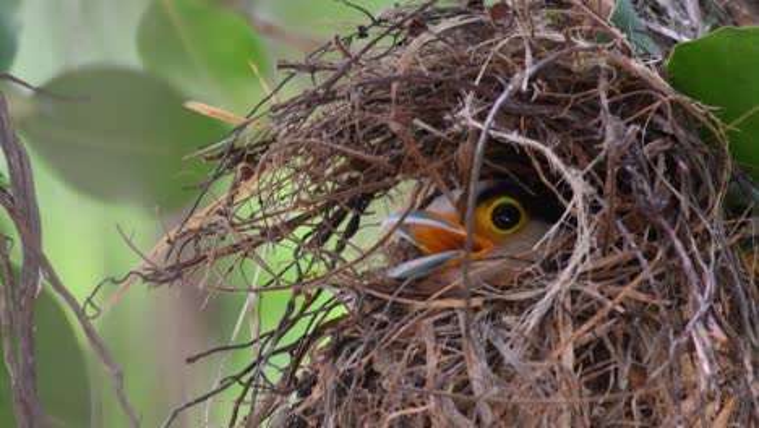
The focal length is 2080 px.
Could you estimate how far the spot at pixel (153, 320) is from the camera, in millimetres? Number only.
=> 472
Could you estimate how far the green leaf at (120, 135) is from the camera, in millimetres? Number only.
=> 446
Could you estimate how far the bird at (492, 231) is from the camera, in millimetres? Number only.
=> 391
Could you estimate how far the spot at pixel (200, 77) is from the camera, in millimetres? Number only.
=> 459
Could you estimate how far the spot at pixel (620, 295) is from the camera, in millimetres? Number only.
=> 337
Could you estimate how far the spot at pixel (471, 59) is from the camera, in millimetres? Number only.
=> 367
